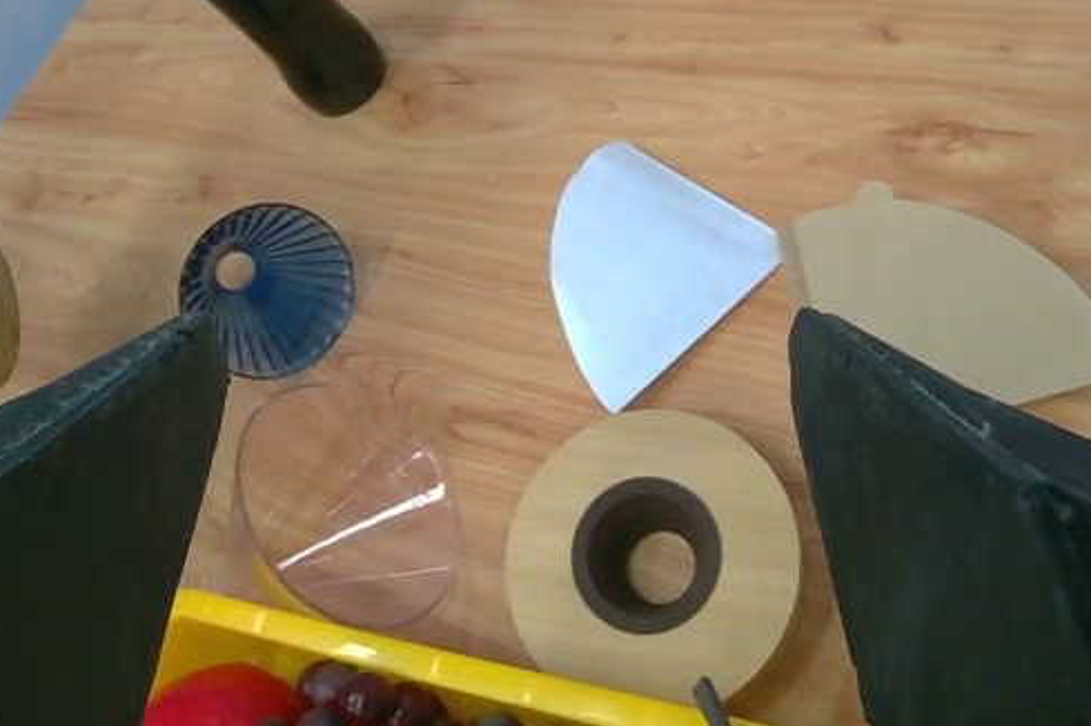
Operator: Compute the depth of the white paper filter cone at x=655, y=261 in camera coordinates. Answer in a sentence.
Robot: In camera coordinates, the white paper filter cone at x=655, y=261 has a depth of 46.4 cm.
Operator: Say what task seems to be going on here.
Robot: Possibly picking up or sorting tabletop items
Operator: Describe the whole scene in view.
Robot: Two dark gripper fingers reach over a wood-grain table holding a blue ribbed cone-shaped piece, a clear plastic piece, a white and a brown paper filter, and a round wooden piece with a hole in it. A yellow container with a red item and dark grapes sits at the bottom edge. Part of a dark, rounded object shows at the top.
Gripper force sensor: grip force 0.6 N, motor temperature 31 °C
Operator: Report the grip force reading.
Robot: 0.6 N
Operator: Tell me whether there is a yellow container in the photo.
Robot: Yes, a yellow container is partly visible at the bottom edge.
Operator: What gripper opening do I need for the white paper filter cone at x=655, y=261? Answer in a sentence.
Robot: From the image, the width of the white paper filter cone at x=655, y=261 is estimated at 10.2 cm.
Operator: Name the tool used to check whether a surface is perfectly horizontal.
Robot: A spirit level
